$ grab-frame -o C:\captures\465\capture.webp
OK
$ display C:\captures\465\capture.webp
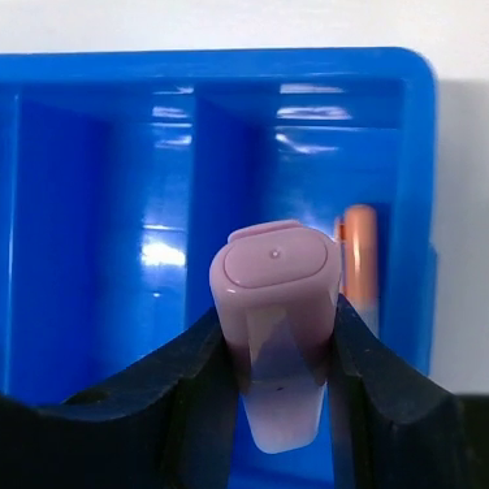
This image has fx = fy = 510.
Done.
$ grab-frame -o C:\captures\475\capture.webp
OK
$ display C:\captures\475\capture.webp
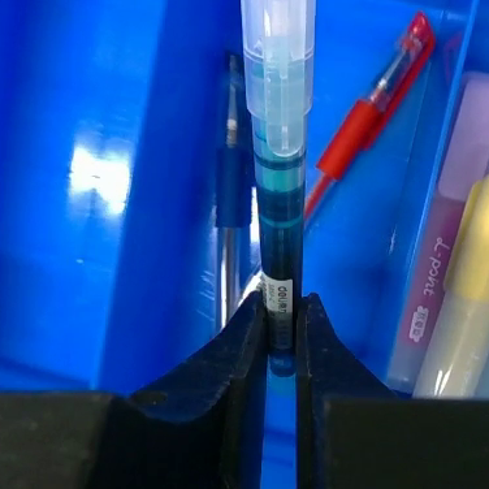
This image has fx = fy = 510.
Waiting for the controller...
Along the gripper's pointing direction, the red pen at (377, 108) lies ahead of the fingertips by 0.073m.
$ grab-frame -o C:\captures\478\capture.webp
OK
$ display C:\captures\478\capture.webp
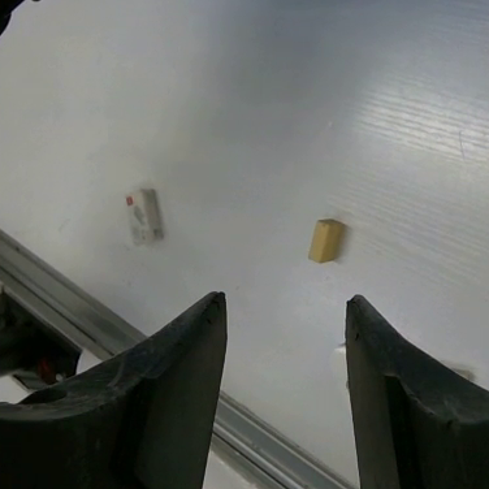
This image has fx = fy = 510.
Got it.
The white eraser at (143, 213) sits 0.408m from the gripper's fingertips.
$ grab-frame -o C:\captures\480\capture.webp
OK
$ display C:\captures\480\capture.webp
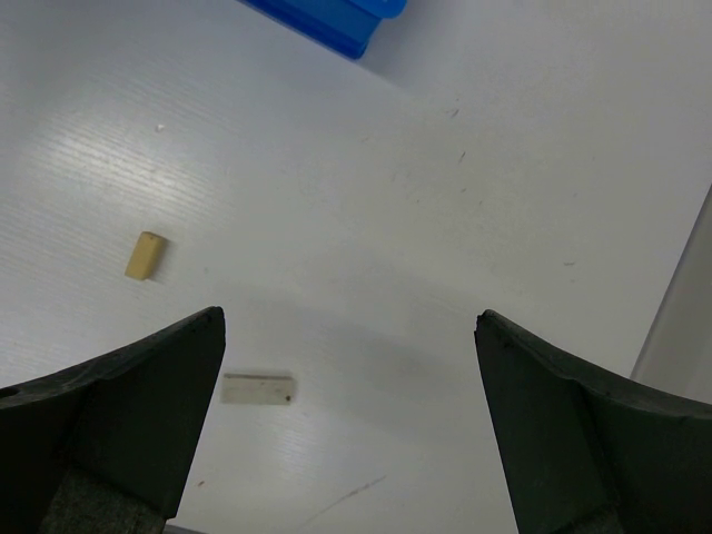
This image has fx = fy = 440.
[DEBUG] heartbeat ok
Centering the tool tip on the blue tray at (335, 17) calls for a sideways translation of 0.017m to the left.
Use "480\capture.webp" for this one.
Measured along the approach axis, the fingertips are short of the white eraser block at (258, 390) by 0.061m.
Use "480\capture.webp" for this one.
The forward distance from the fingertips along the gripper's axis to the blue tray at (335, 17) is 0.236m.
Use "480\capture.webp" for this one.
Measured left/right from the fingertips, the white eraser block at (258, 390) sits 0.078m to the left.
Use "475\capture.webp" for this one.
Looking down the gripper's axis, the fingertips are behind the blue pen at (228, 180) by 0.061m.
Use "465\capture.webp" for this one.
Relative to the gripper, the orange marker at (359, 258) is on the right.
